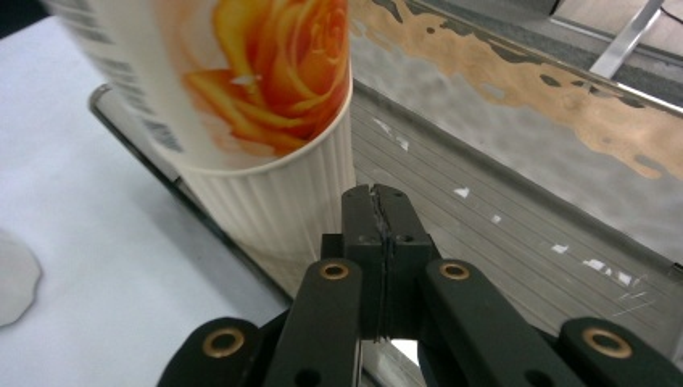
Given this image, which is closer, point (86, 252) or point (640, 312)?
point (640, 312)

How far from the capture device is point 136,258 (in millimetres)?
197

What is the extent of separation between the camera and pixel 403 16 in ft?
0.636

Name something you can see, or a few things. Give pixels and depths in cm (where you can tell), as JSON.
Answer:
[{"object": "cream pump bottle", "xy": [264, 202]}, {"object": "tray", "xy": [500, 242], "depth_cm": 18.8}]

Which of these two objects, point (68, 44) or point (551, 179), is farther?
point (68, 44)

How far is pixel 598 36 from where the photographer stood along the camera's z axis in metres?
1.239

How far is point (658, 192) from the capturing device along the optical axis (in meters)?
0.159

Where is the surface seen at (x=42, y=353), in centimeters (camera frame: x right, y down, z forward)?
(-14.8, 8.0, 17.2)

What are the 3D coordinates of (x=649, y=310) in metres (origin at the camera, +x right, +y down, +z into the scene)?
(0.147, 0.056, 0.165)

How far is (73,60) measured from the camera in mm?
297

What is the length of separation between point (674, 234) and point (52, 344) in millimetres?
310

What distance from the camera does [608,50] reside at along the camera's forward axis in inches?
45.46

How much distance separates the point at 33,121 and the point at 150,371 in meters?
0.218

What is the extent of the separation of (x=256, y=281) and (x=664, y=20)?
5.740 ft

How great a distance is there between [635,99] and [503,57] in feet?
0.184

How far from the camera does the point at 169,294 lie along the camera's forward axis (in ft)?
0.605

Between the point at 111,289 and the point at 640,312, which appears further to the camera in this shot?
the point at 111,289

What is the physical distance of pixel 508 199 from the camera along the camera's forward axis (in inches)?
7.91
